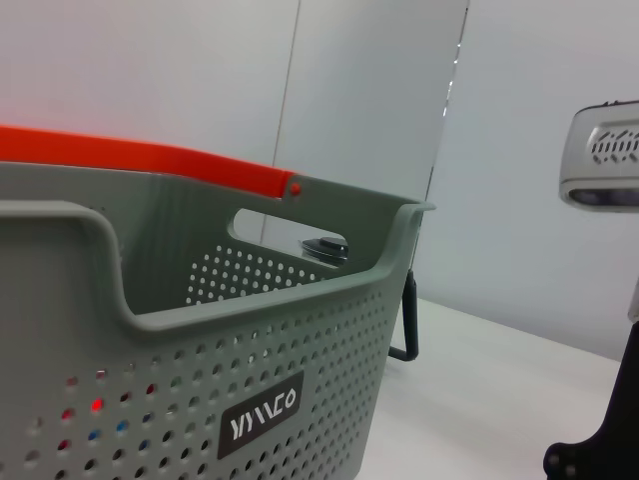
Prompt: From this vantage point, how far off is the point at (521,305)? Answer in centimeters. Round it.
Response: 92

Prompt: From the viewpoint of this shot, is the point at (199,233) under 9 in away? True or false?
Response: false

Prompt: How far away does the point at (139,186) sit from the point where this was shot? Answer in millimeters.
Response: 489

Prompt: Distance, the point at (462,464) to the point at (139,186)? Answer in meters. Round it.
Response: 0.33

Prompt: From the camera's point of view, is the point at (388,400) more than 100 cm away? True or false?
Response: false

